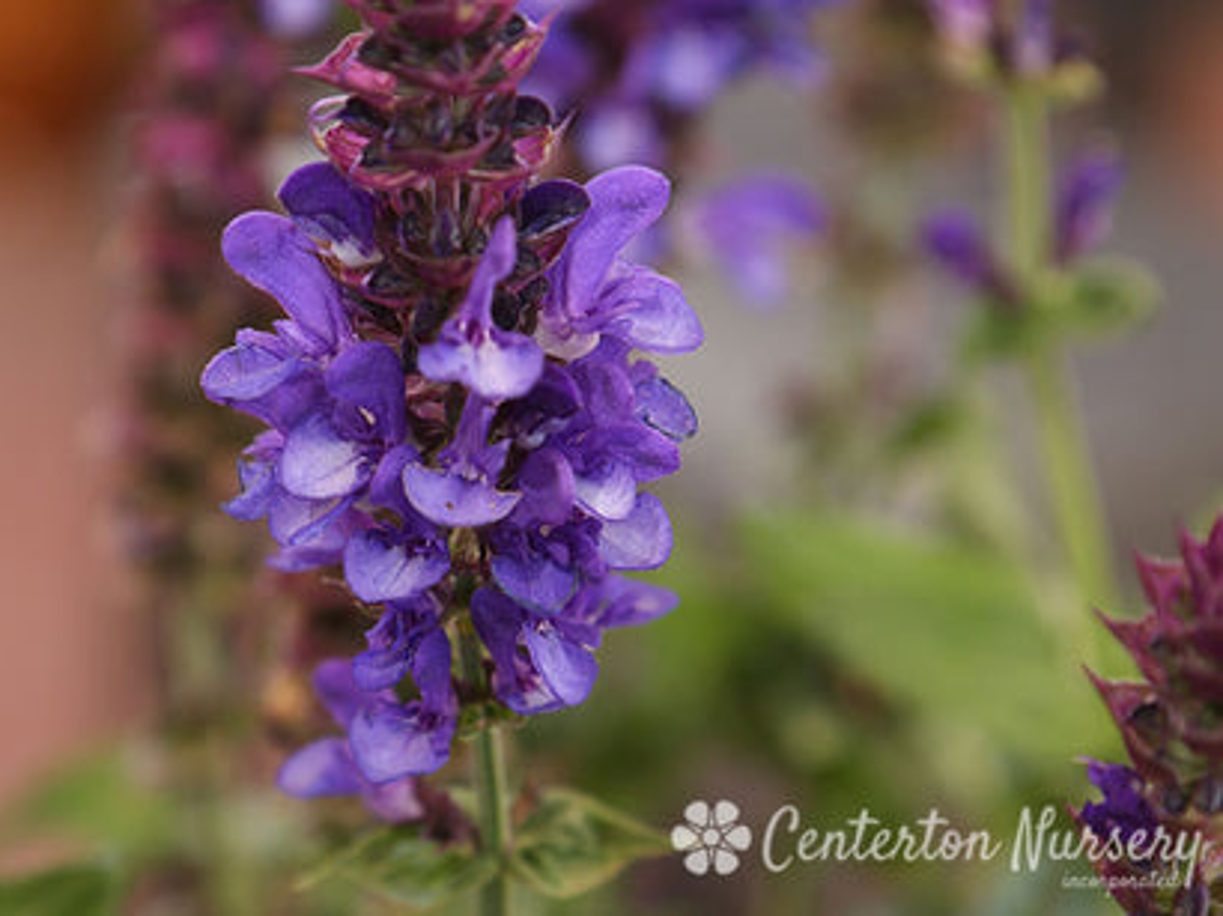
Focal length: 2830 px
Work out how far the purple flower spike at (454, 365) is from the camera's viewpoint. ~20.8 cm
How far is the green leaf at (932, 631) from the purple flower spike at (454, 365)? ~11.7 cm
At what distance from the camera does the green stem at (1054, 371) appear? ~31.8 cm
